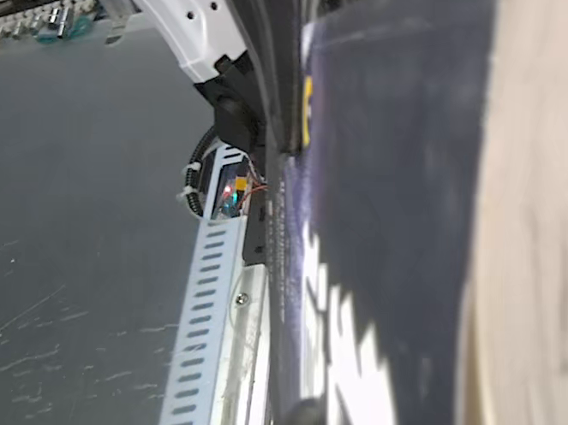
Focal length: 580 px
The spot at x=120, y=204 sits 64 cm from the camera.
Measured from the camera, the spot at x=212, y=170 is 62 cm away.
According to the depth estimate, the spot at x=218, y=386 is 50 cm from the camera.
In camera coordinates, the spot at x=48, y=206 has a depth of 68 cm.
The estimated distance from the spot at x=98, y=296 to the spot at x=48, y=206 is 14 cm.
